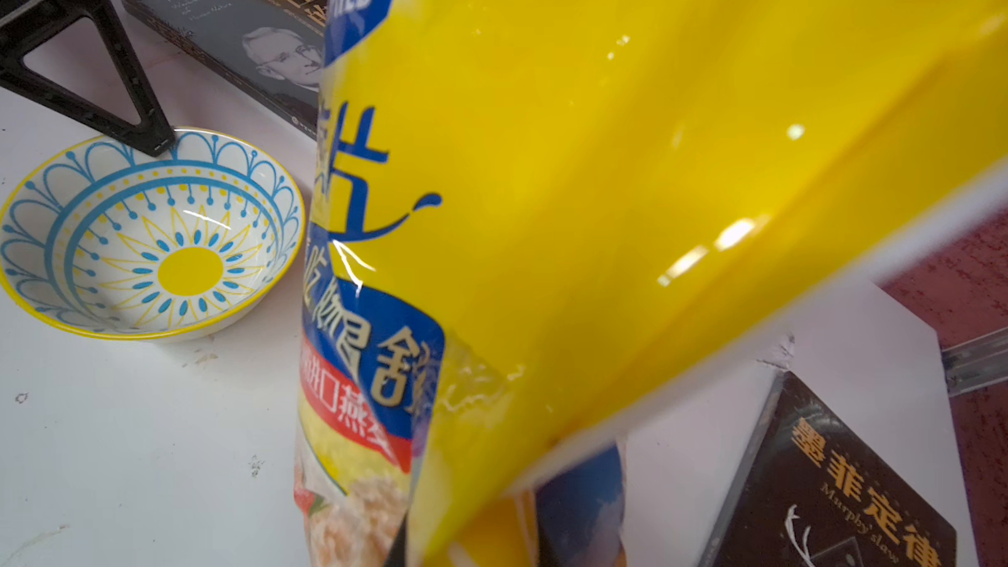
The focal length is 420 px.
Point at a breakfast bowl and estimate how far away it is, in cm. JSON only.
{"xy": [141, 247], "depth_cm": 23.0}
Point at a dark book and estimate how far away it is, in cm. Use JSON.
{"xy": [827, 566], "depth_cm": 26.6}
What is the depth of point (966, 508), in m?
0.351
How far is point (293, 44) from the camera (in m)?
0.360
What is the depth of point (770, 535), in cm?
26.6
